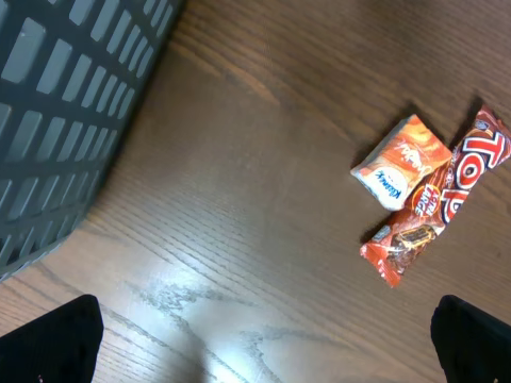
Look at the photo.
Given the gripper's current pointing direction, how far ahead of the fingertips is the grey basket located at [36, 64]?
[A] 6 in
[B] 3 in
[B] 3 in

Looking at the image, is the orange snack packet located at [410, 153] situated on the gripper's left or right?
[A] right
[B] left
[A] right

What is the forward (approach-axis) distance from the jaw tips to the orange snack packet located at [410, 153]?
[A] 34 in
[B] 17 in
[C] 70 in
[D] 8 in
[D] 8 in

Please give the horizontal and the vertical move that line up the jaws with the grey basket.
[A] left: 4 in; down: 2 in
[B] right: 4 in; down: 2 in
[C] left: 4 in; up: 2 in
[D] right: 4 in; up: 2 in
[C] left: 4 in; up: 2 in

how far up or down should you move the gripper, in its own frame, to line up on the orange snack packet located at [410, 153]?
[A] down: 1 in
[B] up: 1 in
[A] down: 1 in

